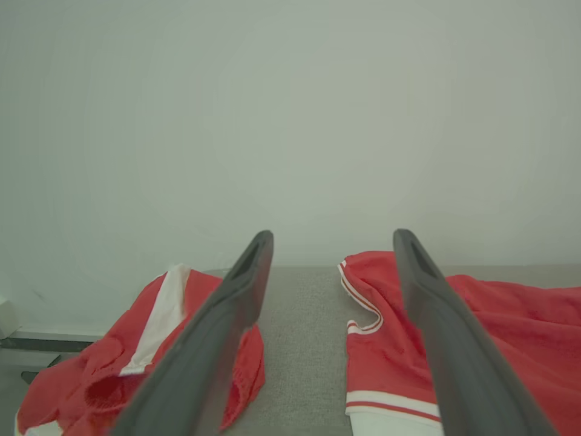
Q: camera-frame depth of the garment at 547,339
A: 24.3cm.
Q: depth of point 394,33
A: 51.0cm.
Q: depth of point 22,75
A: 62.4cm.
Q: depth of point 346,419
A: 23.5cm.
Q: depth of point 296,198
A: 61.7cm.
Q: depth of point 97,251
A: 71.8cm.
